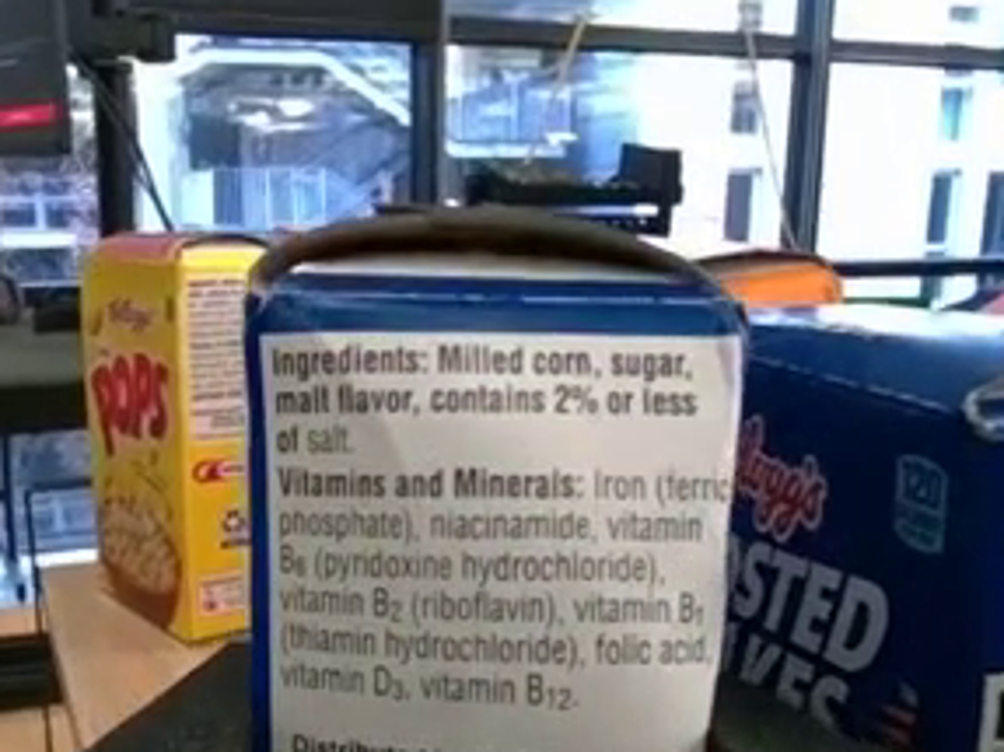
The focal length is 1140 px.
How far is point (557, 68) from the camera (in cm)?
378.7
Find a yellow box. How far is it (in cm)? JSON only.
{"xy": [162, 281], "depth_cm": 34.3}
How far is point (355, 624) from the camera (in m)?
0.087
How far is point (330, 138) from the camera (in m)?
3.603
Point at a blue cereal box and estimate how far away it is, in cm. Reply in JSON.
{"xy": [495, 389], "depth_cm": 8.4}
